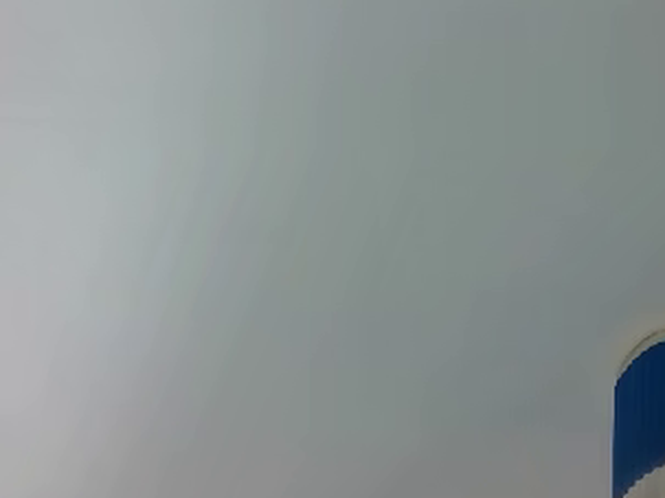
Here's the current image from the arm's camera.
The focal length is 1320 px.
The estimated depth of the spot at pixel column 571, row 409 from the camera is 19.5 inches.
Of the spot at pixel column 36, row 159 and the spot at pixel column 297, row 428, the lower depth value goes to the spot at pixel column 36, row 159.
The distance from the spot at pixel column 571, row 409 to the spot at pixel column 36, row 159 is 8.4 inches.
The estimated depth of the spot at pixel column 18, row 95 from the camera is 17.1 inches.
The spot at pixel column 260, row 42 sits 16.2 inches from the camera.
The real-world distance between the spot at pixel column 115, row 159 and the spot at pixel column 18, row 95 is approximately 1.5 inches.
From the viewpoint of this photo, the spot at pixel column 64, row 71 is 16.8 inches away.
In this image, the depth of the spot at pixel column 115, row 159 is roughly 17.6 inches.
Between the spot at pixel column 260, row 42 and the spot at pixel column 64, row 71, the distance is 2.5 inches.
